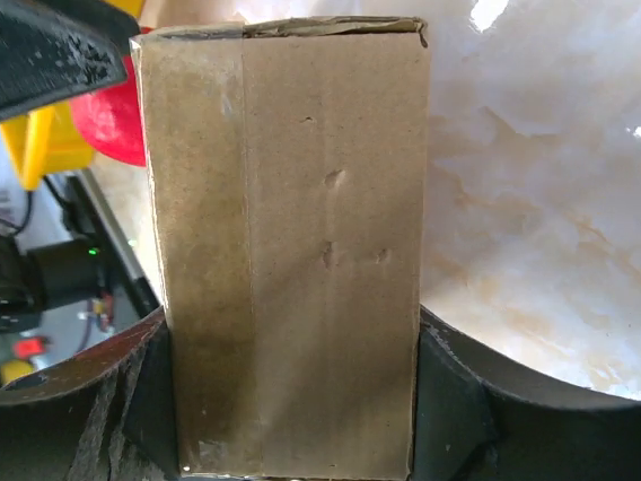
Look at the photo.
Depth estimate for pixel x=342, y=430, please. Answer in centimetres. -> 10.8 cm.
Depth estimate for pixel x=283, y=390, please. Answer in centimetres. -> 10.6 cm.
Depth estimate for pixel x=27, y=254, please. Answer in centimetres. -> 39.7 cm.
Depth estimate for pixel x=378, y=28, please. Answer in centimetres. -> 8.8 cm.
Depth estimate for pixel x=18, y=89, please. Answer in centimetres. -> 13.5 cm.
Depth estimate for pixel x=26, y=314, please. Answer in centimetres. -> 37.3 cm.
